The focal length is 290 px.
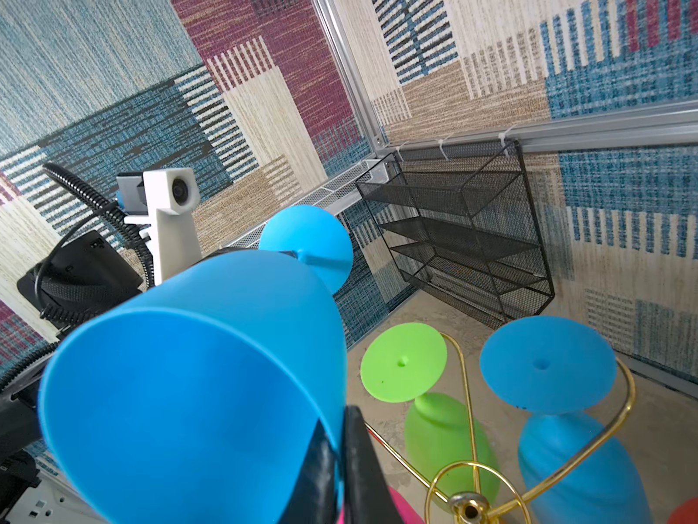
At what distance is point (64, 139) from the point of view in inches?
20.37

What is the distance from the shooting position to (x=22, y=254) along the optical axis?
52.5 centimetres

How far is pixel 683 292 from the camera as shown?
0.413 m

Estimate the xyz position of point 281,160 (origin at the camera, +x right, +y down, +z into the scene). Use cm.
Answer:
(-16.3, -22.6, 69.9)

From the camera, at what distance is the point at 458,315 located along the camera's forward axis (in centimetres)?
74.9

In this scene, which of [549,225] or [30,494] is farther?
[549,225]

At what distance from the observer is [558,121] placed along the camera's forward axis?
0.390 m

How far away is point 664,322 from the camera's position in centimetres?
45.4

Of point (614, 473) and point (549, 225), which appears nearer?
point (614, 473)

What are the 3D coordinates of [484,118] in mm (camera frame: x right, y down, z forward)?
(228, -227, 504)

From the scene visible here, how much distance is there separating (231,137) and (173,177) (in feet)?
1.570

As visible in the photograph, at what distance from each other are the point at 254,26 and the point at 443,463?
77.4 cm

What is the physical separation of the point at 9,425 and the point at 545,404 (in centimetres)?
45.1

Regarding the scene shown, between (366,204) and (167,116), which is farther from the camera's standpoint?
(366,204)

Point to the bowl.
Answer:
[198, 385]

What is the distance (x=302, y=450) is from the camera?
0.350ft

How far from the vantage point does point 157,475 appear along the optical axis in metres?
0.096

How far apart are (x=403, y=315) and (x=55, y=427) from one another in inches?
31.29
